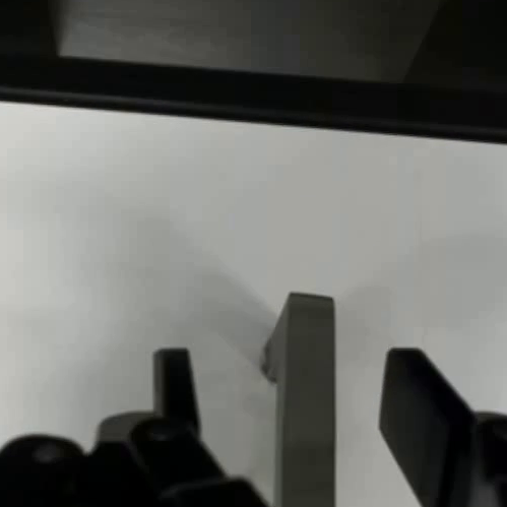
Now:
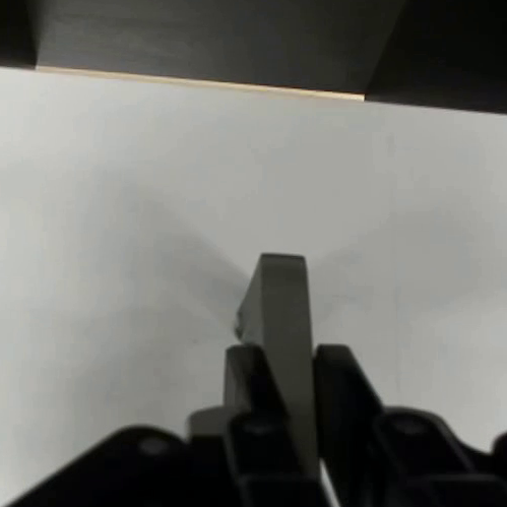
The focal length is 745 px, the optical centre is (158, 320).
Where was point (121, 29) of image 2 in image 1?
[143, 29]
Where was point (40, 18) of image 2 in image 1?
[61, 16]
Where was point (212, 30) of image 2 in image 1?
[238, 30]
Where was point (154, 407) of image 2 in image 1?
hidden
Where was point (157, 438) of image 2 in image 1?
on the gripper
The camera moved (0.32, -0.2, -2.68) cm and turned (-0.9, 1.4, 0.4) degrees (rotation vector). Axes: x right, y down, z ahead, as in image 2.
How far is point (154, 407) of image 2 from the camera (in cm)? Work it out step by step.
In image 1: hidden, so can't triangulate
Estimated depth ≈ 20.1 cm
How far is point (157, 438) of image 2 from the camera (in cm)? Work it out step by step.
In image 1: it moves with the camera, so can't triangulate
Estimated depth ≈ 12.0 cm
